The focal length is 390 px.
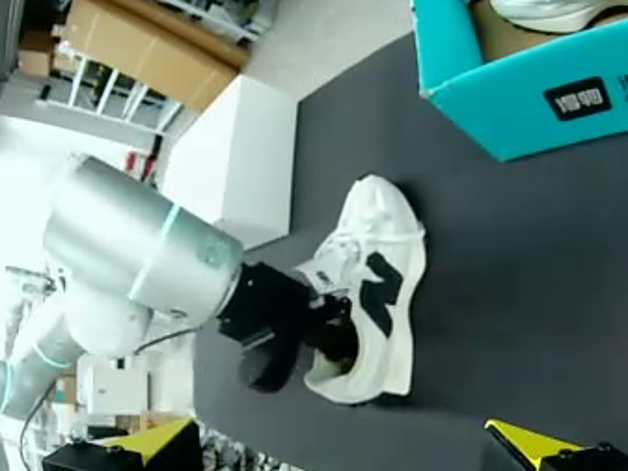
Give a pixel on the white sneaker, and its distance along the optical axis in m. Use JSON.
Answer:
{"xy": [377, 298], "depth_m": 0.444}

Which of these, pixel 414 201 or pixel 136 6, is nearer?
pixel 414 201

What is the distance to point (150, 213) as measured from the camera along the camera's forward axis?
1.043 feet

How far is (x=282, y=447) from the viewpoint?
603 millimetres

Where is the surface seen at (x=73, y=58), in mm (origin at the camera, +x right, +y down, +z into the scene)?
(-2750, -2112, 3589)

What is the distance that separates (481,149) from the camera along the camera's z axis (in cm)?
44.3

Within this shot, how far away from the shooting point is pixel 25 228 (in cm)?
377.1

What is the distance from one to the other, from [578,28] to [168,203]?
1.605 feet

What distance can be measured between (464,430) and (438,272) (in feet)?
0.619

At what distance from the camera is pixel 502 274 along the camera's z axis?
0.388m

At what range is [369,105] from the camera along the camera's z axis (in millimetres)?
629

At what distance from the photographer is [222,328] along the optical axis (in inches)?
15.15

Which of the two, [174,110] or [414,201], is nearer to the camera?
[414,201]

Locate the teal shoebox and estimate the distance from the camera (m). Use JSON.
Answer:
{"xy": [621, 56], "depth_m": 0.215}

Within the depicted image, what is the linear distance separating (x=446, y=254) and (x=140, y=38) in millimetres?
3418

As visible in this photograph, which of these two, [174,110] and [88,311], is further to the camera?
[174,110]

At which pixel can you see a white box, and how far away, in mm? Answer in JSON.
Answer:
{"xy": [250, 157], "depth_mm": 695}

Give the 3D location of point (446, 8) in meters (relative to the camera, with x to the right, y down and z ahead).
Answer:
(0.157, -0.292, 0.418)

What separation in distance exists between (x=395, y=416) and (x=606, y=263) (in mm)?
308

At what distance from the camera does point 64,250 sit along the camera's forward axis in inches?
11.54
